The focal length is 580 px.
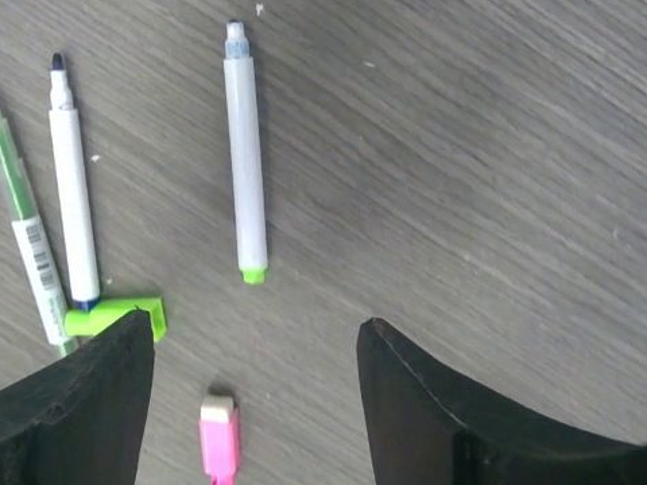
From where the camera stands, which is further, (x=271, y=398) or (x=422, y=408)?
(x=271, y=398)

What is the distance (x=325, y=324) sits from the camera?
0.678 ft

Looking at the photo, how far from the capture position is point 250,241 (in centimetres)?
18.9

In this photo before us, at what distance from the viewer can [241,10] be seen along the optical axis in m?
0.174

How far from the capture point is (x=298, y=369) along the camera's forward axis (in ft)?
0.701

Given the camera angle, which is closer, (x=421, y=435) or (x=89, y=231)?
(x=421, y=435)

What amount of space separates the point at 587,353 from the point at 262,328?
0.111 meters

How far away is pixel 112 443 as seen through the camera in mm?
105

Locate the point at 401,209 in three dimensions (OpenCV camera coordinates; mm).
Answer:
(24, -10, 191)

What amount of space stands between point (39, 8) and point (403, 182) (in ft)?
0.417

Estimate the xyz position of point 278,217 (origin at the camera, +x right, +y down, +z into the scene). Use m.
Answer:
(-0.015, -0.008, 0.195)

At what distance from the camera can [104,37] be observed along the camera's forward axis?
0.584ft

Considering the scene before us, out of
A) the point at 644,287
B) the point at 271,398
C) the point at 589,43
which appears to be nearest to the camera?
the point at 589,43

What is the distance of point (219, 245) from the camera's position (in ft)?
0.654

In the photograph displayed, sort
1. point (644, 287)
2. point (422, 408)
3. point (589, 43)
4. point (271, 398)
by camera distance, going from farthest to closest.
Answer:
point (271, 398) → point (644, 287) → point (589, 43) → point (422, 408)

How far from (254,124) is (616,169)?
0.110m

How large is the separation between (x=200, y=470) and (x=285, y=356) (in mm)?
67

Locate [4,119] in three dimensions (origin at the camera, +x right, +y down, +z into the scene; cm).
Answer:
(-10.6, -4.1, 18.4)

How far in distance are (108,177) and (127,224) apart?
0.017m

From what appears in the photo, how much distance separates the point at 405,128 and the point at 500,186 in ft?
0.115

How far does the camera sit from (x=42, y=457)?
7.1 cm

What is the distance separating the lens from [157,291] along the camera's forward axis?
207 mm

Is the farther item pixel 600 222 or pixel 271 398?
pixel 271 398
